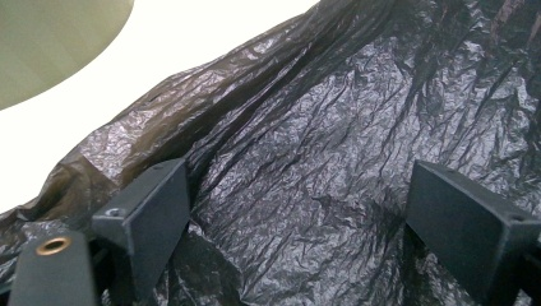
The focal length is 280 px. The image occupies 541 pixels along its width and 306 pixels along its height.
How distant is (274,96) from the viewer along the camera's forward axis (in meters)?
0.140

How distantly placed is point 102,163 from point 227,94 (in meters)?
0.058

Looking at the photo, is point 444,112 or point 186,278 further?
point 444,112

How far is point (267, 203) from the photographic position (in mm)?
111

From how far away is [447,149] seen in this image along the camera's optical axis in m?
0.123

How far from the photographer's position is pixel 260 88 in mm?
137

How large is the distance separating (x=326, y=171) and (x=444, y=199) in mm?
48

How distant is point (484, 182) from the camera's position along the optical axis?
0.361 feet

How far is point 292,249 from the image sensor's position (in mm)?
99

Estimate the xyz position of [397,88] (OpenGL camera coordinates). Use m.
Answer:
(0.067, 0.034, -0.146)

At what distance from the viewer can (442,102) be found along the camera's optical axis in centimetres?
13.9

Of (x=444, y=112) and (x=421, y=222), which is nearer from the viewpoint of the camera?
(x=421, y=222)

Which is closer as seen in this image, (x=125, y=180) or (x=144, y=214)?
(x=144, y=214)

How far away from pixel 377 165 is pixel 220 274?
0.078 metres

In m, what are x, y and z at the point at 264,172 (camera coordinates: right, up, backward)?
(-0.002, -0.009, -0.119)

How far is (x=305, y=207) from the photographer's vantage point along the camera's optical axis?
0.110m

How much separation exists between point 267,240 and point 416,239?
0.054 metres
